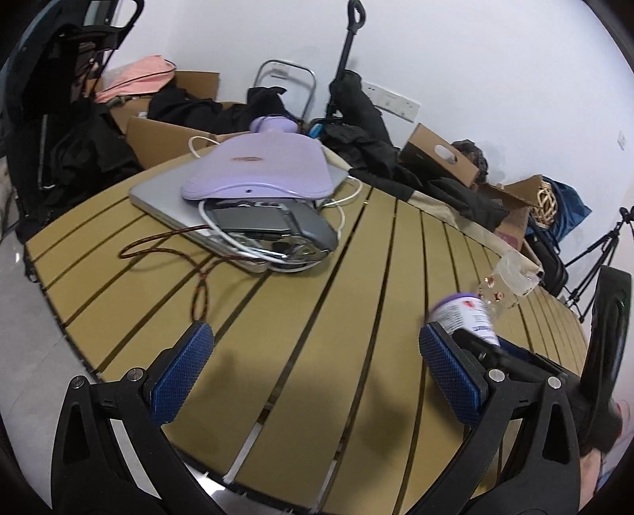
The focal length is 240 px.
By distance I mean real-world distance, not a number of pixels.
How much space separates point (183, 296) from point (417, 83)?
3.359 ft

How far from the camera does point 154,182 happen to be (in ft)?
0.860

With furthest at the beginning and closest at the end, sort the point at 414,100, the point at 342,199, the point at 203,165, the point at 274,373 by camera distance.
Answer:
the point at 414,100, the point at 342,199, the point at 203,165, the point at 274,373

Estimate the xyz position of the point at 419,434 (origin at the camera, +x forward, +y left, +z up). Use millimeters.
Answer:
(141, -84, -146)

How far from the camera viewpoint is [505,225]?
21.72 inches

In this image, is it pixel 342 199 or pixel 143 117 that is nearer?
pixel 342 199

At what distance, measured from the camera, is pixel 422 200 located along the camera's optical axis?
51.4cm

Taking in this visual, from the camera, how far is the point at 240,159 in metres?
0.300

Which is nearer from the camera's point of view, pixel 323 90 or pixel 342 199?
pixel 342 199

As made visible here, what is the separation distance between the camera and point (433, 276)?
1.022 ft

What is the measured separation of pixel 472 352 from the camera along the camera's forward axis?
0.137m

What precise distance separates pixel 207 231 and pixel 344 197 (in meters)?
0.259

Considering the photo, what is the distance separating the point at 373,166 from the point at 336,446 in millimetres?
579

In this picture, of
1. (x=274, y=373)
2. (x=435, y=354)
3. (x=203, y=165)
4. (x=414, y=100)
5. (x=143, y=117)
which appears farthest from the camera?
(x=414, y=100)

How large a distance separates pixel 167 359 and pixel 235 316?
11.5 cm

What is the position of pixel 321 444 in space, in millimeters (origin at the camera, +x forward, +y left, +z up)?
(126, -4, -130)

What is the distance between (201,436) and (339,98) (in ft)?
2.814

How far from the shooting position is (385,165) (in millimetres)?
541

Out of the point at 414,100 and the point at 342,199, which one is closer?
the point at 342,199

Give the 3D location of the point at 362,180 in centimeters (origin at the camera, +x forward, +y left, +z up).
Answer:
(54.4, -11.1, 16.7)

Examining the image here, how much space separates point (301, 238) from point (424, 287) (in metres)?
0.182

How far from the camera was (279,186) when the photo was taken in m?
0.238

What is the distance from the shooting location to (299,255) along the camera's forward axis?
21.3cm
